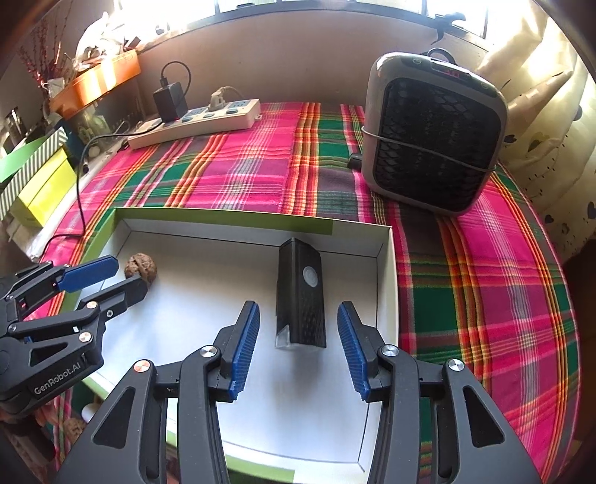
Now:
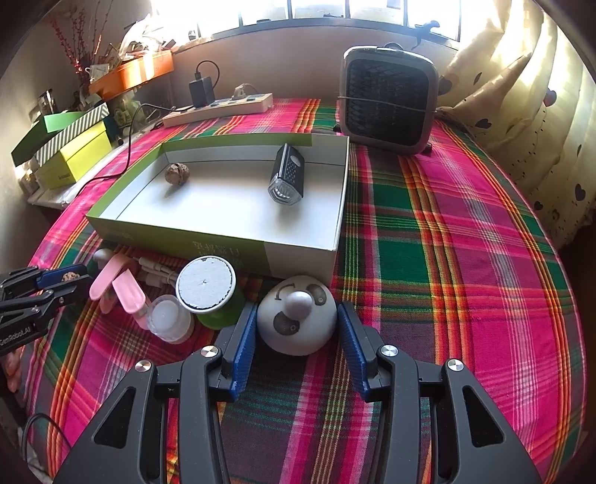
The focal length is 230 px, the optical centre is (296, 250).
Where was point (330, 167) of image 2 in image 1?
[357, 261]
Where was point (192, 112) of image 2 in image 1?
[160, 131]
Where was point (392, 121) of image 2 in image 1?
[439, 179]
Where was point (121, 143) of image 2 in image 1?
[86, 171]
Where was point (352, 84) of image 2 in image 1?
[390, 117]
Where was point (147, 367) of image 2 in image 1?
on the gripper
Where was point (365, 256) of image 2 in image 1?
hidden
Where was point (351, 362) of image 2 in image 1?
on the gripper
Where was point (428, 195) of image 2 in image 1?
[474, 294]
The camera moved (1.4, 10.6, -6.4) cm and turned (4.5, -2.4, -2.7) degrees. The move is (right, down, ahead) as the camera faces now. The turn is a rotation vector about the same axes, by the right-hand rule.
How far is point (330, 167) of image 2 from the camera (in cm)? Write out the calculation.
In image 1: (357, 261)
Lens distortion: small
Without the rotation = (357, 261) rotated by (-4.5, 2.4, 2.7) degrees = (367, 283)
Disparity in y = 283 - 167 = 116 px
Pixels from centre = 283 - 250 = 33 px
Depth = (focal length · move down - pixels from centre · move ahead) / disparity = (230 · 10.6 - 33 · (-6.4)) / 116 = (2438 - (-211.2)) / 116 = 2649.2 / 116 = 22.8 cm
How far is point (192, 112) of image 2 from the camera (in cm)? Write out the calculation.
In image 1: (160, 131)
Lens distortion: too large to triangulate
Estimated depth ≈ 38.8 cm
